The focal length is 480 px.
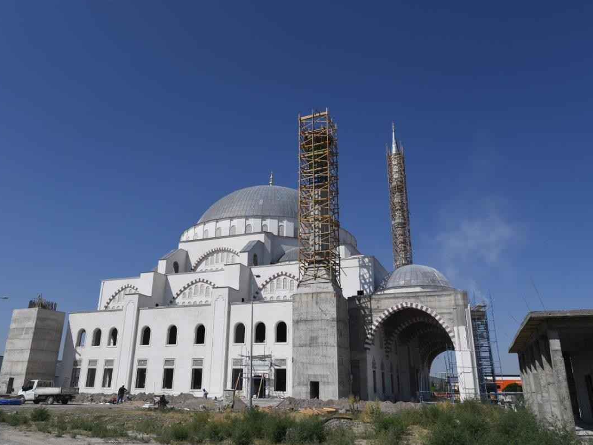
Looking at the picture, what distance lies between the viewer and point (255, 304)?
27287 millimetres

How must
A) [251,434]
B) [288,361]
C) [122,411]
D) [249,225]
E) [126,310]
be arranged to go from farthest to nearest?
1. [249,225]
2. [126,310]
3. [288,361]
4. [122,411]
5. [251,434]

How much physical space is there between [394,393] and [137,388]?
52.6ft

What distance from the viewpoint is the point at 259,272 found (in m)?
31.8

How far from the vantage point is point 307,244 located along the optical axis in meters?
27.8

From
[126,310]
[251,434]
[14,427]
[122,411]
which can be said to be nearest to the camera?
[251,434]

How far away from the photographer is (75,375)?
1195 inches

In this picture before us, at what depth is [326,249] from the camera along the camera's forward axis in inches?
1049

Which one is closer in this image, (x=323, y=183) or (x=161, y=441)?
(x=161, y=441)

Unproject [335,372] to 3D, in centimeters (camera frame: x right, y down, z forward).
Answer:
(188, 738, 2350)

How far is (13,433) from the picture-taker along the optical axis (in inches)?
525

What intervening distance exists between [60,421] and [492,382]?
22970 mm

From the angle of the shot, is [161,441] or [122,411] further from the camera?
[122,411]

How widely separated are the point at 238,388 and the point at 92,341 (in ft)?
37.2

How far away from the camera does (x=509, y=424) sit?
1149cm

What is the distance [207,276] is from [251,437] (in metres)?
20.7

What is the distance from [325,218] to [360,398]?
9.85 metres

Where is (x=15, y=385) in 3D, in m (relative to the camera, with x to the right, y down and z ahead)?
(-17.71, 10.28, 29.35)

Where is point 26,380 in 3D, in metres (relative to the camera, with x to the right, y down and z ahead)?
(-17.11, 10.02, 29.54)

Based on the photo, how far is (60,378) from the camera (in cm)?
3046

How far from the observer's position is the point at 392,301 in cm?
2621

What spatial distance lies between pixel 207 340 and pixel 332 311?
26.1 ft
